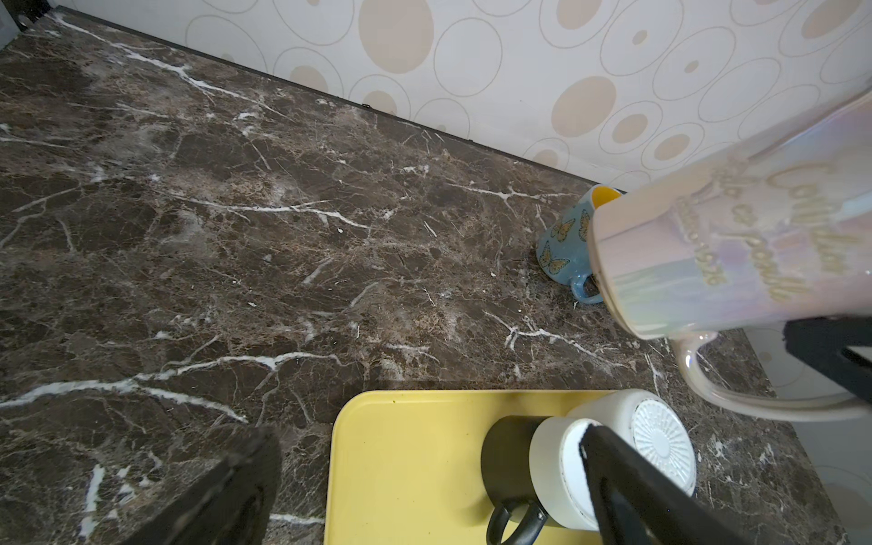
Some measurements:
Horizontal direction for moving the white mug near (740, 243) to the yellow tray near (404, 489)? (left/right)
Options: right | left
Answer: left
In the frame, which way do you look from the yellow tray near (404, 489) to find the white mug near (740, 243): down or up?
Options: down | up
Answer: up
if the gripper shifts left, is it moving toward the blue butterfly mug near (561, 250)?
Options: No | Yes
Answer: No
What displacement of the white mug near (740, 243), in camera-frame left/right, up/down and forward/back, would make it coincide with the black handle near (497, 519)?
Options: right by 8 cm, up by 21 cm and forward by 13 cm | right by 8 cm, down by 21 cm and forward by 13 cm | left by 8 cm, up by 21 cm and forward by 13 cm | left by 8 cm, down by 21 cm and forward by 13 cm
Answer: left by 8 cm, down by 21 cm and forward by 13 cm
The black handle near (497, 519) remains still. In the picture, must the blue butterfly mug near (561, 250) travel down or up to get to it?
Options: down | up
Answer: down
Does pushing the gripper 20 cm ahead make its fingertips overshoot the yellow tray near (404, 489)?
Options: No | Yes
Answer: Yes
